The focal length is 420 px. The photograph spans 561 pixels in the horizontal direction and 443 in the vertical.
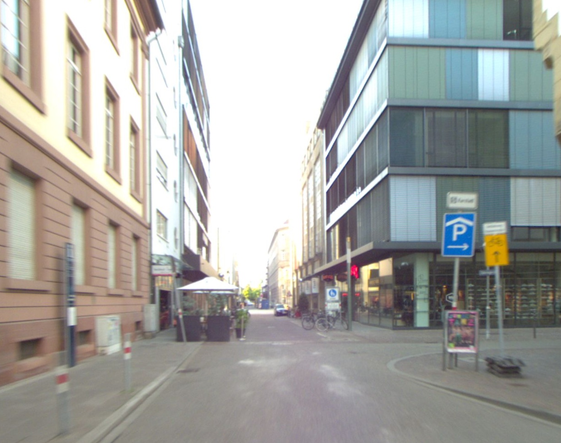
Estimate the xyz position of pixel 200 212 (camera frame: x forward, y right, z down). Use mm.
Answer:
(36664, -6925, -486)

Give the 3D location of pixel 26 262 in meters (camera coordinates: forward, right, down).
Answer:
(8.53, -5.24, 0.88)

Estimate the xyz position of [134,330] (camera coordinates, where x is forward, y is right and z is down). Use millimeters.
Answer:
(15022, -5458, 4083)

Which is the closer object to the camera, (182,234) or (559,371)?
(559,371)

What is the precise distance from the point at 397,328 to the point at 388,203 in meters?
6.01

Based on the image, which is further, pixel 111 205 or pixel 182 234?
pixel 182 234

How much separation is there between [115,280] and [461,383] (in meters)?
11.1

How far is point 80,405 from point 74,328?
13.8ft

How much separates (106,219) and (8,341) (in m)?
6.25

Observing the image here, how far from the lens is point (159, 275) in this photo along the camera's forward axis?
59.4 feet

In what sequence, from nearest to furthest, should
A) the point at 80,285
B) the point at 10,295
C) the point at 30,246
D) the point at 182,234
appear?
the point at 10,295 → the point at 30,246 → the point at 80,285 → the point at 182,234

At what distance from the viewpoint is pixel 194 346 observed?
47.8ft

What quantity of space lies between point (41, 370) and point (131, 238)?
26.2 ft

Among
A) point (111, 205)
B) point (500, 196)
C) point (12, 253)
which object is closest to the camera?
point (12, 253)

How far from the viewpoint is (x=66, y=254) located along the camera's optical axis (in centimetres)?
931

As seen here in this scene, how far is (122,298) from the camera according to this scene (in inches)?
548

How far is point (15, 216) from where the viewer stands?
836 cm

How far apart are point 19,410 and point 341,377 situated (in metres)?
5.84

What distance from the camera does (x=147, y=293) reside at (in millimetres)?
17524

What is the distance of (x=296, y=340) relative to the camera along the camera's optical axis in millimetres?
16262

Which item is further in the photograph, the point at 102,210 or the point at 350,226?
the point at 350,226

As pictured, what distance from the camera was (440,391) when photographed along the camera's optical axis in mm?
6778

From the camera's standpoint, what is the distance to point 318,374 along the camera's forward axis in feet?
28.6
